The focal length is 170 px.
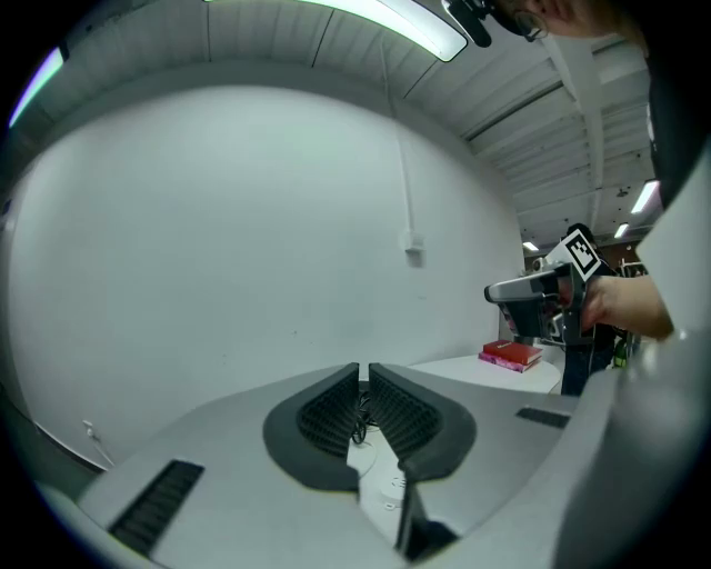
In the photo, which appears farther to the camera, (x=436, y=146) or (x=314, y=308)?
(x=436, y=146)

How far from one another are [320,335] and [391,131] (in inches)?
45.48

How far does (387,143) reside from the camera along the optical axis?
0.754m

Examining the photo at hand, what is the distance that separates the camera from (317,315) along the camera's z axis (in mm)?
572

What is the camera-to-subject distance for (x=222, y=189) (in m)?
0.445

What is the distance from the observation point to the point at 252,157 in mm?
486

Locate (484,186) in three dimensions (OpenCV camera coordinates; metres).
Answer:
(1.215, -0.933, 1.233)

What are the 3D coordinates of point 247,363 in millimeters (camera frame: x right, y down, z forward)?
(-362, 264, 462)

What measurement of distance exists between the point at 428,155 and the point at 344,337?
1.204m

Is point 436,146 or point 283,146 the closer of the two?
point 283,146

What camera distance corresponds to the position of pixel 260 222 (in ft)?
1.654

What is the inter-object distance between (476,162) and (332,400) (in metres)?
2.070

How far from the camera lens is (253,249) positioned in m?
0.494

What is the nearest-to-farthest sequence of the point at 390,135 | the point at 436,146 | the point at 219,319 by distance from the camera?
the point at 219,319 → the point at 390,135 → the point at 436,146

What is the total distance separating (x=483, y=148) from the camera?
1127 millimetres

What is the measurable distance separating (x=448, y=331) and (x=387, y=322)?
1.402 feet

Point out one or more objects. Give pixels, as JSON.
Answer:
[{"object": "strip", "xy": [382, 489]}]

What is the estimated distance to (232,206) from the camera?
18.23 inches
